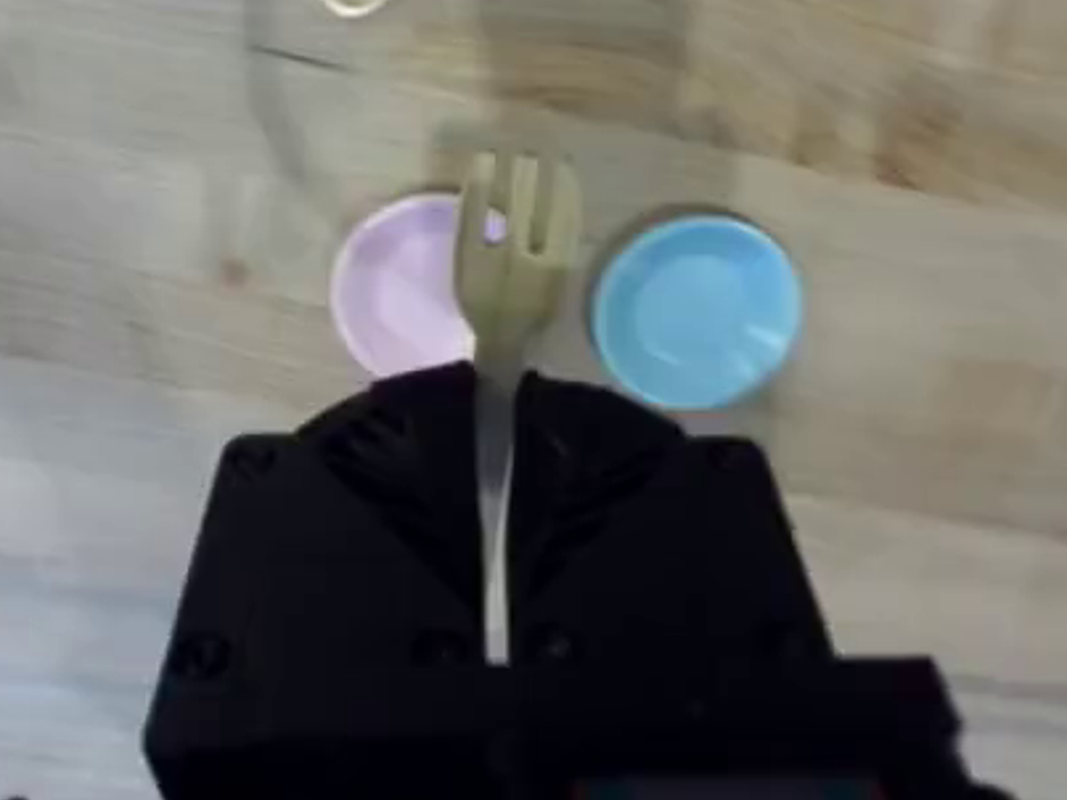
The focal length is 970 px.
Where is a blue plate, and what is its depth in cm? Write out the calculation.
Position in the image: (700, 292)
Opposite edges: (594, 312), (800, 312)
Size in the image = 800 − 594 = 206 px
True size ≈ 7.9 cm
Depth = focal length × true size ÷ size in the image = 970 × 7.9 ÷ 206 = 37.2 cm
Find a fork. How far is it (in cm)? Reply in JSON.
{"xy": [517, 258], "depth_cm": 19.5}
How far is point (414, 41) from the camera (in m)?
0.340
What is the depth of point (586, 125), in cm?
35.3
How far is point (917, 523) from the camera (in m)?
0.420
